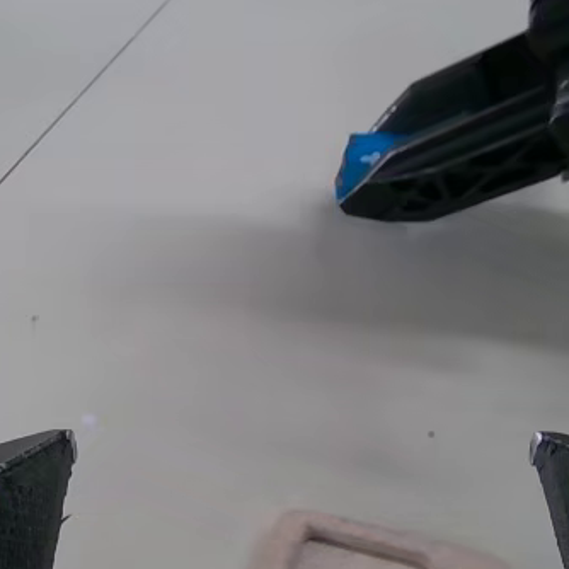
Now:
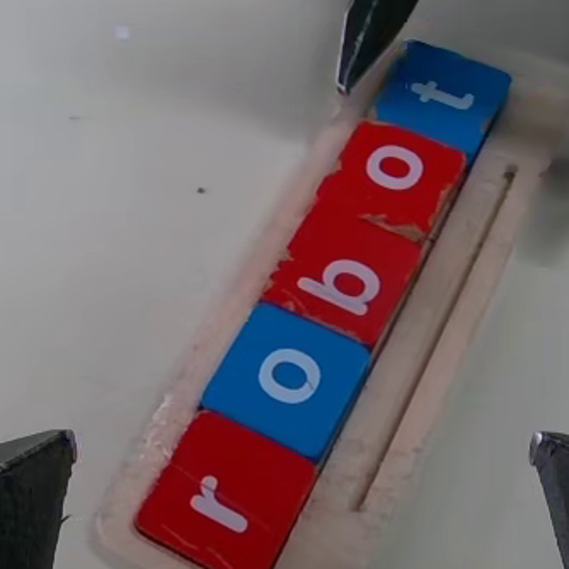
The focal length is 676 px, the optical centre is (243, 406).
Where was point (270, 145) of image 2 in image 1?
out of view
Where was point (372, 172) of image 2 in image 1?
out of view
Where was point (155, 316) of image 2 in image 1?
out of view
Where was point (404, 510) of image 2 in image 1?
out of view
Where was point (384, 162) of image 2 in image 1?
out of view
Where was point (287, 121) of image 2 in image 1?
out of view
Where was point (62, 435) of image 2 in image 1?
on the gripper
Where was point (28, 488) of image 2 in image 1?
on the gripper
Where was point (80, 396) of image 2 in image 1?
out of view
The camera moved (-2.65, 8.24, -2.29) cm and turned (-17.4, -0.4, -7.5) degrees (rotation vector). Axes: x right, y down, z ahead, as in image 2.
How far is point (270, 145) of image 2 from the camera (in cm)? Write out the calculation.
Match in image 1: out of view, so can't triangulate
Depth by eye ≈ 19.6 cm
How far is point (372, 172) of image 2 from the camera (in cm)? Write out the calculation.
Match in image 1: out of view, so can't triangulate
Depth by eye ≈ 17.7 cm
